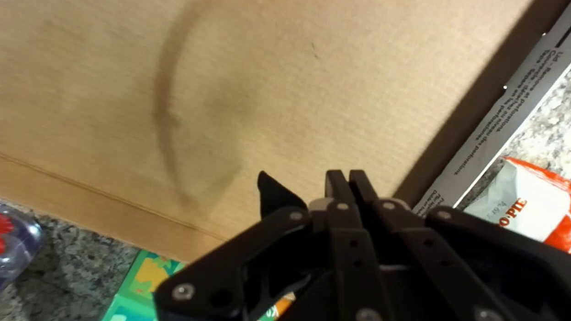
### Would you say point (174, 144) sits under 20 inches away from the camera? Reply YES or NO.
YES

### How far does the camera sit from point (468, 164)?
10.4 inches

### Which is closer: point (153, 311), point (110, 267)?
point (153, 311)

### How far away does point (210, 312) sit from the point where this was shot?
3.4 inches

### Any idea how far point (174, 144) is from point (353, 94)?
5.9 inches

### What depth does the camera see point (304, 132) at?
10.8 inches

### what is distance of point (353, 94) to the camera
10.3 inches

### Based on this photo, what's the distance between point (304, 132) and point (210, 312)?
7.9 inches

